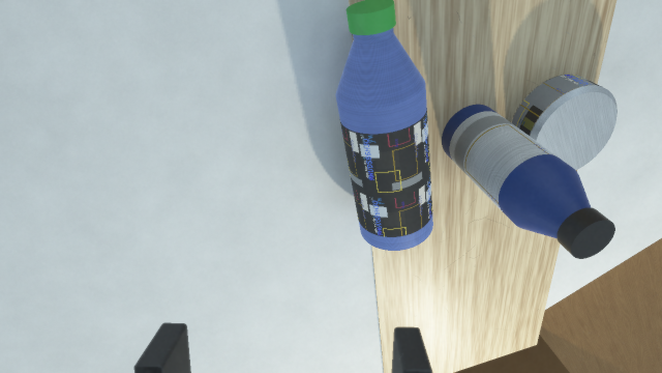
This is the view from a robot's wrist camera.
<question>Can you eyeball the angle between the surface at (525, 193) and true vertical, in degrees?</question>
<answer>25°.</answer>
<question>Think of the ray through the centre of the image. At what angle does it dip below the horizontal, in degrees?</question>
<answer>54°.</answer>
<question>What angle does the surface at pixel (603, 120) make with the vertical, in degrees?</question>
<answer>90°.</answer>
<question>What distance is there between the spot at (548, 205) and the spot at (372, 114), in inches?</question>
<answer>5 inches.</answer>
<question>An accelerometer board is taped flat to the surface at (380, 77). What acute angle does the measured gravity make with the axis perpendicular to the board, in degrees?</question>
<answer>30°.</answer>
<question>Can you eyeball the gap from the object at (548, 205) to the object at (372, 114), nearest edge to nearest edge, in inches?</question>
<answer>1 inch.</answer>
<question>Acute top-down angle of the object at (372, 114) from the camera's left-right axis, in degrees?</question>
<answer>80°.</answer>
